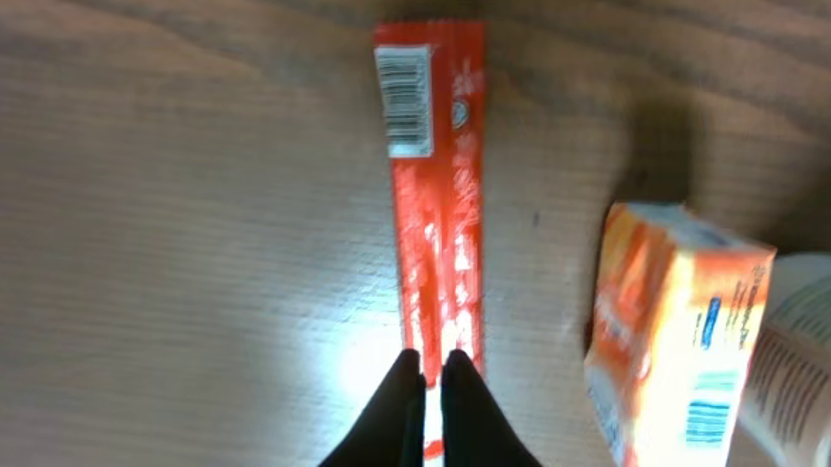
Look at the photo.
Say the move that gets the fingers lined up with the orange Kimberly-Clark tissue pack near <682, 287>.
A: left by 63mm; up by 6mm
B: right by 63mm; up by 6mm
B
If the hand keeps moving straight where it points, how far until the fingertips are level with the orange Kimberly-Clark tissue pack near <682, 287>?
A: 38mm
B: 22mm
B
